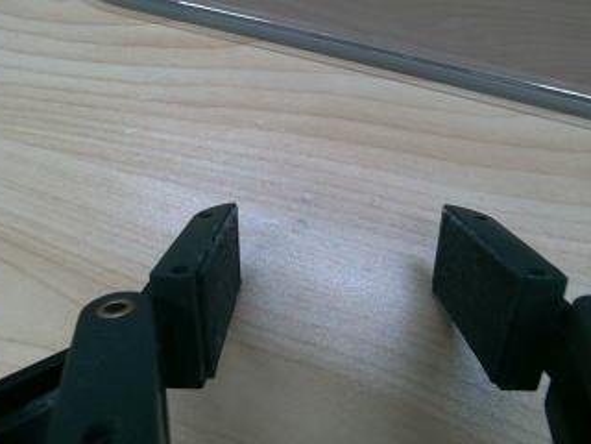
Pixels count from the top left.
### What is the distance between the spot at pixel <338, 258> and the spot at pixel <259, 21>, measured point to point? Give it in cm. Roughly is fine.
About 11 cm

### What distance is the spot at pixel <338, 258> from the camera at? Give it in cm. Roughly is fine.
About 11 cm

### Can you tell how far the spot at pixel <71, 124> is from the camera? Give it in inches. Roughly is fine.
About 5 in

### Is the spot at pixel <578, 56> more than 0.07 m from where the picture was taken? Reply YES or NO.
YES

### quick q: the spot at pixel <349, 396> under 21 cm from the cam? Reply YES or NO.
YES

